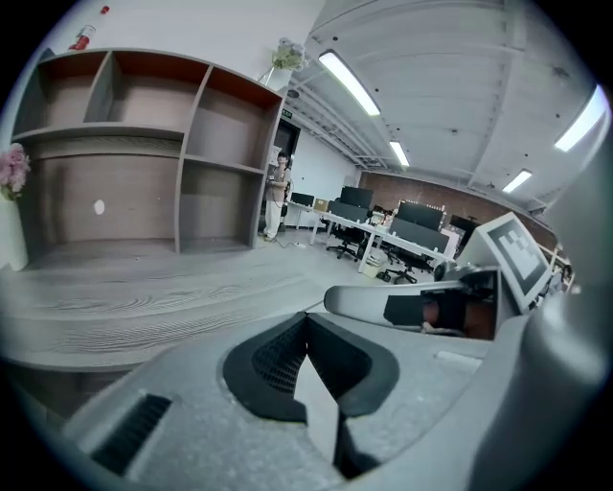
* **deeper of the spot at pixel x=291, y=142 and the spot at pixel x=399, y=229:** The spot at pixel x=291, y=142
* **camera-to-spot at pixel x=415, y=234 distance:** 5.7 feet
* **sensor-to-spot at pixel x=290, y=196 distance:** 11.7 feet
* **the spot at pixel x=224, y=322 depth value:** 0.7 feet
* **depth reading for the spot at pixel x=383, y=256:** 7.7 feet
